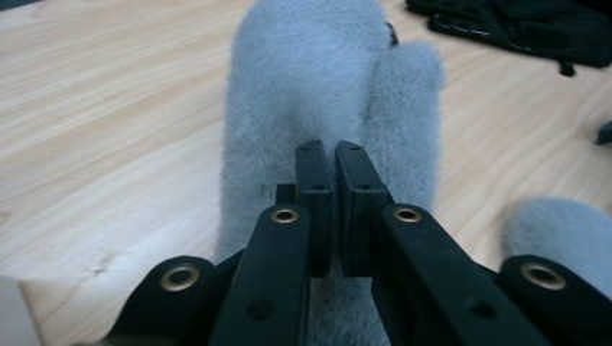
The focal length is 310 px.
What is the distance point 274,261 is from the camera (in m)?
0.061

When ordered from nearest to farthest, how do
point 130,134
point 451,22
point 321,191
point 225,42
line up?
point 321,191 < point 130,134 < point 225,42 < point 451,22

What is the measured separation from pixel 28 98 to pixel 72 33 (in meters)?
0.072

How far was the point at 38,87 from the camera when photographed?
0.233 m

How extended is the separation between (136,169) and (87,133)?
0.048 m

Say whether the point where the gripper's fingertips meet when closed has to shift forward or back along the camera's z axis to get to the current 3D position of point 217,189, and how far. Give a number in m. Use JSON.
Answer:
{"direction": "forward", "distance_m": 0.101}

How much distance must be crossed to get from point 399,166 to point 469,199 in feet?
0.486

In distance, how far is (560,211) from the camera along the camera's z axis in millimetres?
223

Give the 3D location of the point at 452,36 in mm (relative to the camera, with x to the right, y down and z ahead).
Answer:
(158, -145, 331)

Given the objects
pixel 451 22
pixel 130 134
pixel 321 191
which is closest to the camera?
pixel 321 191

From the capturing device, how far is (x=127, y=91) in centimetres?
24.1

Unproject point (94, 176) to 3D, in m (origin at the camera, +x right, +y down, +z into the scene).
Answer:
(-0.140, 0.003, 0.207)

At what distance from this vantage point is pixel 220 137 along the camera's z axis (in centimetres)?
23.3

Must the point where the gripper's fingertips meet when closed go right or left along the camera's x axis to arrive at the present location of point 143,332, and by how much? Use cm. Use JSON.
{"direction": "left", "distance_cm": 3.6}

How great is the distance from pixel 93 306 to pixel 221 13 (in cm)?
26.2

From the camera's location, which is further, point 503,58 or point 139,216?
point 503,58

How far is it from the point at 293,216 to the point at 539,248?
0.213 metres

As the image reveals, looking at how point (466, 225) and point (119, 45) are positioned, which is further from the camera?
point (119, 45)

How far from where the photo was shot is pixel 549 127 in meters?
0.288

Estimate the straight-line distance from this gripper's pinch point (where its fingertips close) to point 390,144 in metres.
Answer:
0.033

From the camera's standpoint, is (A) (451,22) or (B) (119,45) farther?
(A) (451,22)

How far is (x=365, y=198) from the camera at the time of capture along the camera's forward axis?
0.272 ft

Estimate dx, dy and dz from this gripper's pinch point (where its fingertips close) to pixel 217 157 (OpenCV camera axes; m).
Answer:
(-0.073, -0.017, 0.112)

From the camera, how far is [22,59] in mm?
243

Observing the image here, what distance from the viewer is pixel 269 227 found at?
72 millimetres

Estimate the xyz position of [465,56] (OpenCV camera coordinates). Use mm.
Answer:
(165, -119, 319)

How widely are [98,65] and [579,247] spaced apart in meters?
0.376
